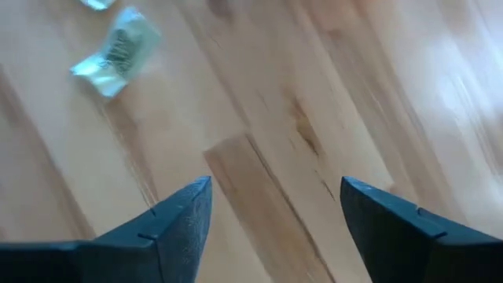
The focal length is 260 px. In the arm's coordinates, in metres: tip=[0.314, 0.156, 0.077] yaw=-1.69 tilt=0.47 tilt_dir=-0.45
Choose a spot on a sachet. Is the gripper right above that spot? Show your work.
Sachet: at (114, 51)
Where the gripper would land: (250, 175)
Gap right in the picture ≈ -0.099 m
Gap up in the picture ≈ 0.089 m
Picture right, in the arm's axes = (cos(yaw), sin(yaw)) = (cos(-1.69), sin(-1.69)) = (-0.119, -0.993)
Picture up, in the arm's axes = (-sin(yaw), cos(yaw)) = (0.993, -0.119)
Move = gap right × picture right + gap up × picture up = -0.099 × (-0.119, -0.993) + 0.089 × (0.993, -0.119) = (0.100, 0.088) m
New position = tip + move = (0.314, 0.156) + (0.100, 0.088) = (0.414, 0.244) m
Distance to move = √(0.100² + 0.088²) = 0.133 m
Lined up (within 0.02 m)? 0.133 ≥ 0.02, so no
